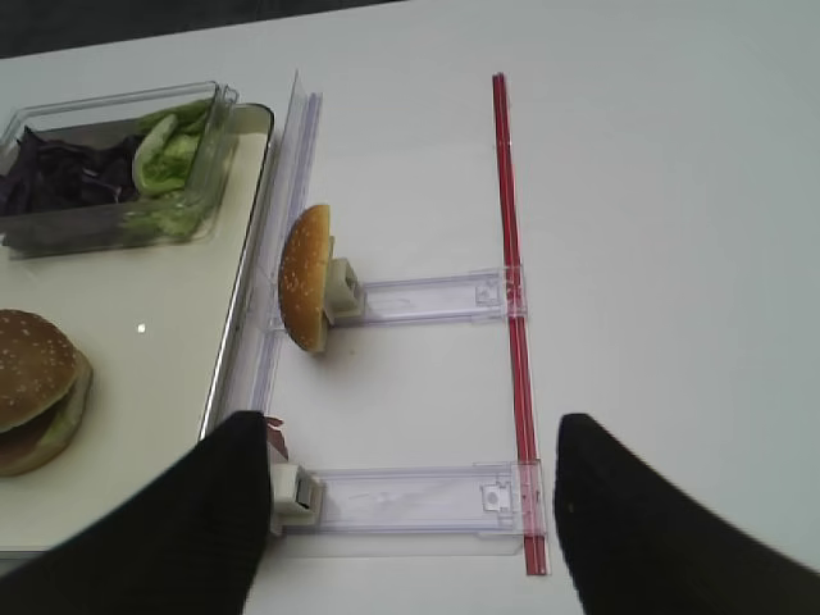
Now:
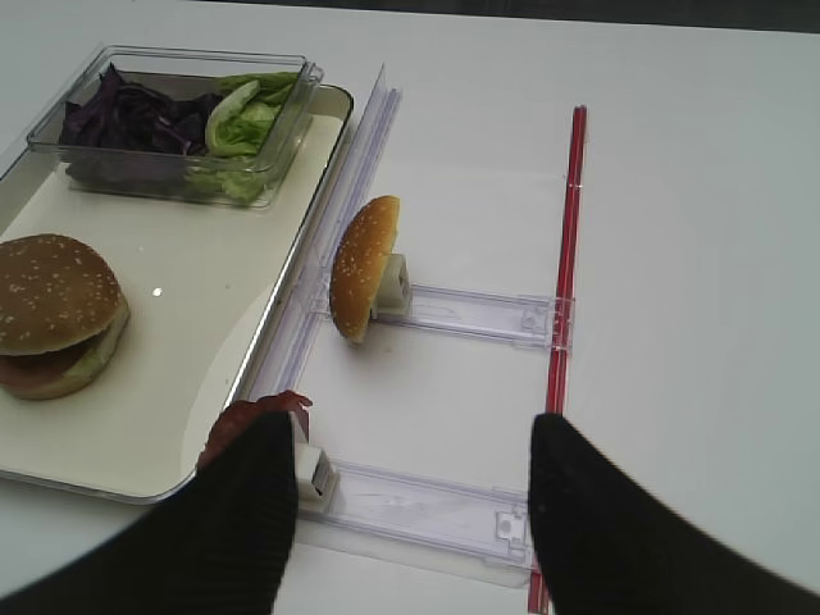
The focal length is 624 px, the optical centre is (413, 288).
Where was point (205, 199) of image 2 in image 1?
[145, 241]
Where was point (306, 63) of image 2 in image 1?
[218, 86]
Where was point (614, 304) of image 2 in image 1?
[561, 261]
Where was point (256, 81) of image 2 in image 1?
[173, 115]
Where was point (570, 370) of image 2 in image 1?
[530, 335]
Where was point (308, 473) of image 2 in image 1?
[288, 490]
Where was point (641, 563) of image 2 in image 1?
on the gripper
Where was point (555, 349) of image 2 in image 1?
[512, 317]
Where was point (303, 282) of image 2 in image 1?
[255, 303]
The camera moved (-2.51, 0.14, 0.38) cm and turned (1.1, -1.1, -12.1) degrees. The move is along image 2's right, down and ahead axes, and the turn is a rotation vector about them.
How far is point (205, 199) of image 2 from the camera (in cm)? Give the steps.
In image 1: (145, 241)
Lens distortion: small
With the camera's turn undone = (145, 241) rotated by (-1.1, 1.1, 12.1) degrees = (174, 200)
Disparity in x = 174 - 205 = -31 px
Pixels from centre = 174 - 413 = -239 px
Depth = (focal length × move right - pixels from centre × move ahead) / disparity = (624 × (-2.51) - (-239) × 0.38) / (-31) = (-1566.24 - (-90.82)) / (-31) = -1475.42 / (-31) = 47.6 cm
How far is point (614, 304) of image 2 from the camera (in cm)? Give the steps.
In image 1: (561, 261)
Lens distortion: small
With the camera's turn undone = (561, 261) rotated by (-1.1, 1.1, 12.1) degrees = (575, 306)
Disparity in x = 575 - 614 = -39 px
Pixels from centre = 575 - 413 = 162 px
Depth = (focal length × move right - pixels from centre × move ahead) / disparity = (624 × (-2.51) - 162 × 0.38) / (-39) = (-1566.24 - 61.56) / (-39) = -1627.8 / (-39) = 41.7 cm
